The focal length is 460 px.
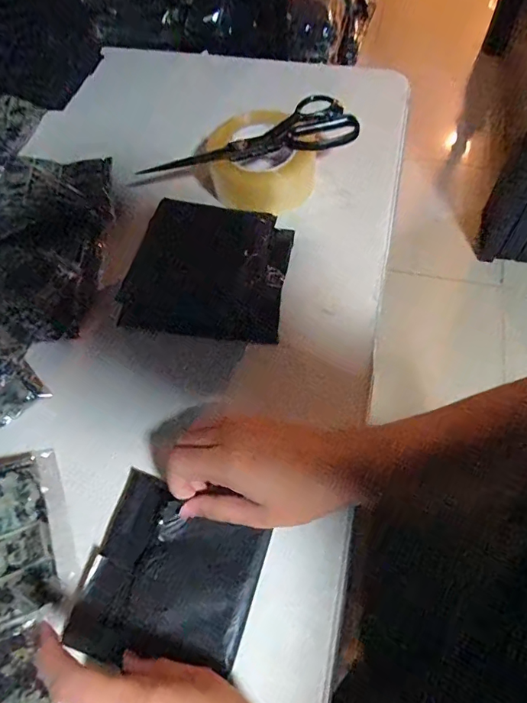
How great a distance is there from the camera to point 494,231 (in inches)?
52.57

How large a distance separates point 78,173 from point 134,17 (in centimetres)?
48.0

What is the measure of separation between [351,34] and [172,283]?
1.995 meters

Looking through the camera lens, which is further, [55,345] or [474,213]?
[474,213]

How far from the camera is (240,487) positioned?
1.100ft

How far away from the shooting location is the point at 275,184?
524 mm

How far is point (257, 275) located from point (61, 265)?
0.201 meters

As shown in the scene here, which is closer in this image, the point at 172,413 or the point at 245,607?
the point at 245,607

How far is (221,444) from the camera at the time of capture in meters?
0.348

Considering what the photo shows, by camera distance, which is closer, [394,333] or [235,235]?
[235,235]

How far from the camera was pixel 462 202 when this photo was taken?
1.567m

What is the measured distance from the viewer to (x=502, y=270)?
138.5cm

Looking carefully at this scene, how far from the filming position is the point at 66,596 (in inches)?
14.00

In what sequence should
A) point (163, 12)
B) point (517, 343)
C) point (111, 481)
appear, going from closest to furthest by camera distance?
point (111, 481) → point (163, 12) → point (517, 343)

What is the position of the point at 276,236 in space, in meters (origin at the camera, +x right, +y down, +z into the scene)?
(0.014, -0.125, 0.504)

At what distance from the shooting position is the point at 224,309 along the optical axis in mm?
473

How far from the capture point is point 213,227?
1.625 feet

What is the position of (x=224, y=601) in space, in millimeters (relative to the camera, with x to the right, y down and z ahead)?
(-29, 182, 338)

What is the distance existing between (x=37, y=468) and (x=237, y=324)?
0.224 meters

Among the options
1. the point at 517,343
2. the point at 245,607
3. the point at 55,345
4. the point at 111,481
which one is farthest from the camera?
the point at 517,343

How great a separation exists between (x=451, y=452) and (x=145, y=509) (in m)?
0.279

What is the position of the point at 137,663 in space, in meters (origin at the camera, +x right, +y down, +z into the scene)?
(-0.084, 0.208, 0.310)

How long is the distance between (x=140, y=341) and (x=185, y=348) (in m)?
0.046
